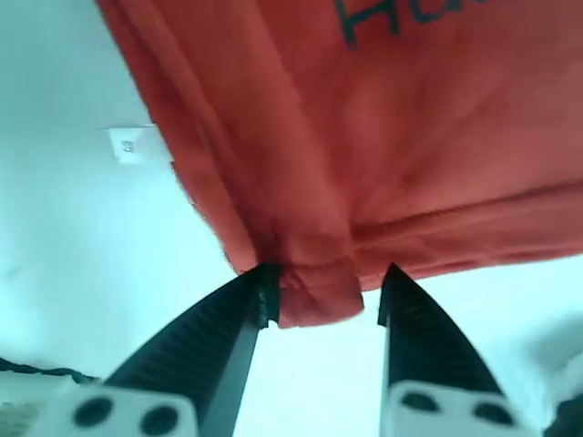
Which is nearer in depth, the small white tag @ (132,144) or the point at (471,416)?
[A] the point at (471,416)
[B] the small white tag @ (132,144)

[A] the point at (471,416)

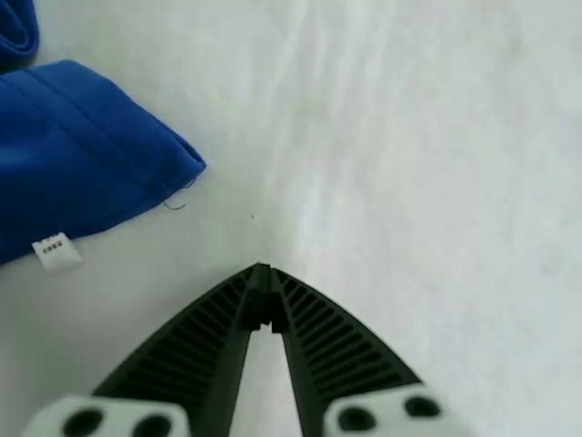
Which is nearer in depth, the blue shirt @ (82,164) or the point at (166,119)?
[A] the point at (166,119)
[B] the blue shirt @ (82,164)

[B] the blue shirt @ (82,164)

